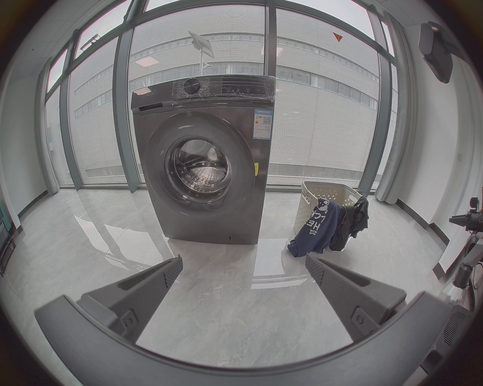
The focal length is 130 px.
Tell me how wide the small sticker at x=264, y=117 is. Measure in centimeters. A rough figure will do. Looks like 7 centimeters.
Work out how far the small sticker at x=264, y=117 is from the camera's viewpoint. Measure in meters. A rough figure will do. Maybe 0.43 meters.
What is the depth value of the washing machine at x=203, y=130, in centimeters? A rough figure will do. I'd say 46 centimeters.
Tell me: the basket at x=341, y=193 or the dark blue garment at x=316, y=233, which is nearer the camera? The dark blue garment sits closer.
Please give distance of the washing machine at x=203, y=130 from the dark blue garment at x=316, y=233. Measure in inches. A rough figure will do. Estimated: 28 inches.
